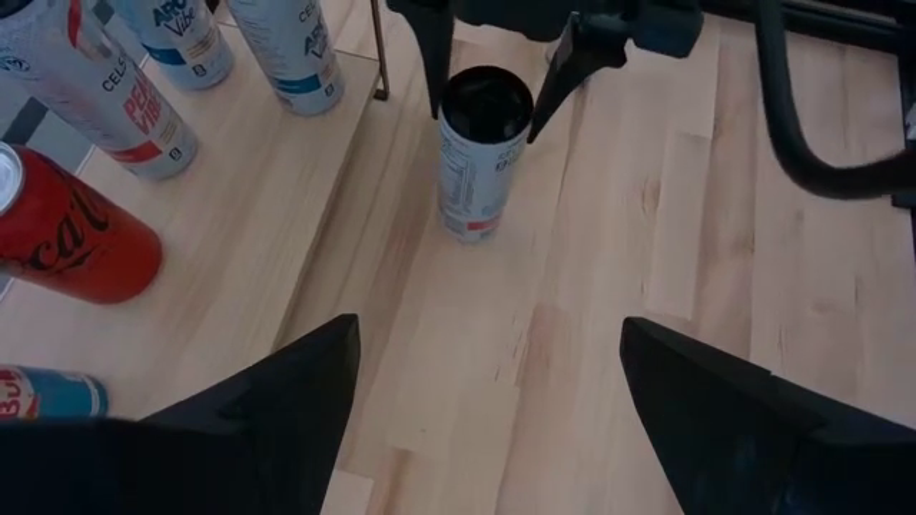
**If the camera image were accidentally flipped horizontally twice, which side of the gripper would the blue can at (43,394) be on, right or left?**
left

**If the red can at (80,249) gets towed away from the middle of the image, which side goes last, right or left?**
right

